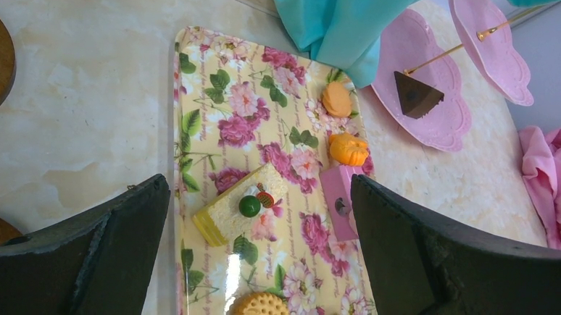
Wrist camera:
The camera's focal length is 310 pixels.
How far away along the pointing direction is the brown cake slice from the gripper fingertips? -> Still 22.8 cm.
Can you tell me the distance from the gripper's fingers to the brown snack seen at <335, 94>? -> Roughly 21.6 cm.
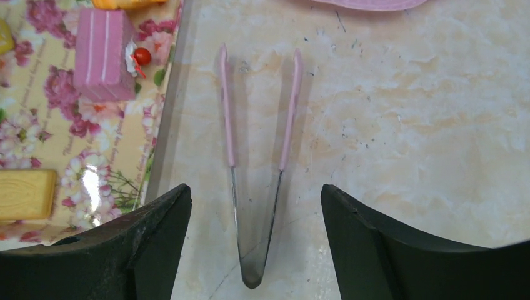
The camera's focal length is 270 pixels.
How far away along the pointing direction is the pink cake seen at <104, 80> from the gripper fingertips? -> Still 8.1 cm.
